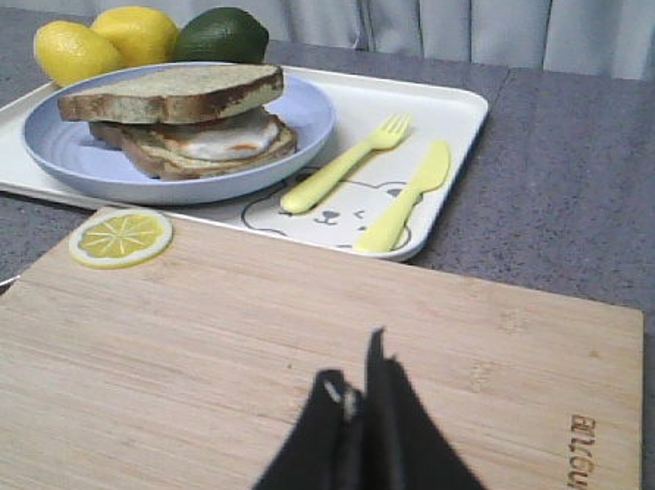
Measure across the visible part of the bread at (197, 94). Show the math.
True size: about 16.8 cm
Endpoints: (58, 105), (282, 88)
Apparent size = sqrt((282 - 58)^2 + (105 - 88)^2) = 225 px
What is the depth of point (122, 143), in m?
0.514
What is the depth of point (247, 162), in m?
0.482
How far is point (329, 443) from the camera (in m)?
0.088
